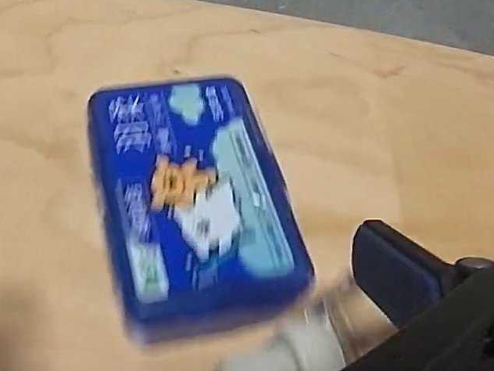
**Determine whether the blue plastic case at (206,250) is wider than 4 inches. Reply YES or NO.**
NO

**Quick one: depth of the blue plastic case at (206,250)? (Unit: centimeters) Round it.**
About 17 centimeters

